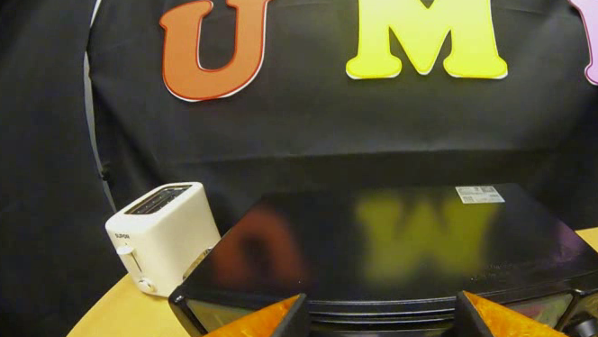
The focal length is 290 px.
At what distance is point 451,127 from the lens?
461mm

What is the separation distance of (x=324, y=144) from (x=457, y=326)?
17.62 inches

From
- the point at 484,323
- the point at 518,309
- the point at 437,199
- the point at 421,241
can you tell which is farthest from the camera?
the point at 437,199

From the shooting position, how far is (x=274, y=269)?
18.2 centimetres

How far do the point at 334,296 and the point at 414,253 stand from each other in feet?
0.211

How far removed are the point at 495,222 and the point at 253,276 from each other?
0.612ft

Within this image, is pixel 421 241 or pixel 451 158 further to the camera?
pixel 451 158

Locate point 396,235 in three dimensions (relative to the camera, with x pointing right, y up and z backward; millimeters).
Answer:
(70, -56, -195)

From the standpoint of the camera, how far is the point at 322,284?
15.8 cm

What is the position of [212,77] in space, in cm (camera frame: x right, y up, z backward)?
(-19.7, 21.5, -56.8)

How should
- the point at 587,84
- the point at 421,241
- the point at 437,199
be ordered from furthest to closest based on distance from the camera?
1. the point at 587,84
2. the point at 437,199
3. the point at 421,241

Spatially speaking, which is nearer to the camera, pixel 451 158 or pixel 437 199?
pixel 437 199

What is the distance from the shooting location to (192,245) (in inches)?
17.74

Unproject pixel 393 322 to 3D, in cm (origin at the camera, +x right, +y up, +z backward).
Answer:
(4.2, -8.8, -12.0)

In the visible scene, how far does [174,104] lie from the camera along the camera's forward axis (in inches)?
23.37

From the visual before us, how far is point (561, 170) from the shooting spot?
40.8 centimetres

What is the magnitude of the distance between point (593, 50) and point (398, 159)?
546mm

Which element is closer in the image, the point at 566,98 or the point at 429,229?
the point at 429,229

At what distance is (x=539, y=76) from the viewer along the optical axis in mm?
389

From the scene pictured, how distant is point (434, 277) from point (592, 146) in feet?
1.969

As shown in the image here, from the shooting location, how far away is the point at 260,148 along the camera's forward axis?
56.3cm

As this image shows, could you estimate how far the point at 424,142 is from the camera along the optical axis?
1.573ft

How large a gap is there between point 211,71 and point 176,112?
125mm
